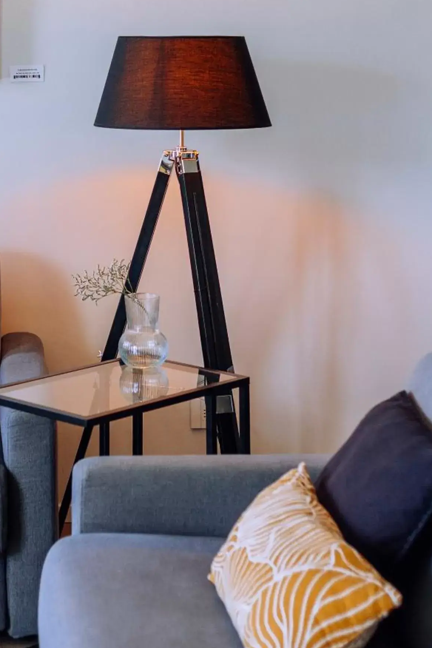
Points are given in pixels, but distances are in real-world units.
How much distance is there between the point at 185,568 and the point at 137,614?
194mm

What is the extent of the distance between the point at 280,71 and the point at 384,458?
1660mm

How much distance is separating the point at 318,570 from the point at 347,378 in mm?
1753

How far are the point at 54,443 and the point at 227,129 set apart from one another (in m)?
0.94

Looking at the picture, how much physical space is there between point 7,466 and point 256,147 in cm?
126

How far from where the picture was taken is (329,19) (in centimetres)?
308

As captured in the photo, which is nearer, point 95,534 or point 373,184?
point 95,534

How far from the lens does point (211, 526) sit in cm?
209

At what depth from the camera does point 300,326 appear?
10.7 feet

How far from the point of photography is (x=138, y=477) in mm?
2072

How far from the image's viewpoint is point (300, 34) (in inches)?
122

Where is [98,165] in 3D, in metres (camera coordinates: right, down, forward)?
(-0.35, -0.47, 3.12)

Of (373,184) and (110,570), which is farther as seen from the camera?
(373,184)

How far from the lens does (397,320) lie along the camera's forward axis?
3.27 metres

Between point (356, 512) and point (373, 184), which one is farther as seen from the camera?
point (373, 184)

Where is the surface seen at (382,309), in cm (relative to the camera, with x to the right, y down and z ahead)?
(51, -5, 326)

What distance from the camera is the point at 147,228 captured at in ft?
9.49

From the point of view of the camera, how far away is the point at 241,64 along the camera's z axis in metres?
2.60

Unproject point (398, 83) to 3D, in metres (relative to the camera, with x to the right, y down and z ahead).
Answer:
(0.55, -0.72, 3.13)

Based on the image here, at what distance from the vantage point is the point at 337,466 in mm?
1909

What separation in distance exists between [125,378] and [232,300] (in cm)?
67

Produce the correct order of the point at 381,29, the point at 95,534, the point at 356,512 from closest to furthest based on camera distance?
the point at 356,512
the point at 95,534
the point at 381,29

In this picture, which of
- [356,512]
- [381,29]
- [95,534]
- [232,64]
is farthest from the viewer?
[381,29]
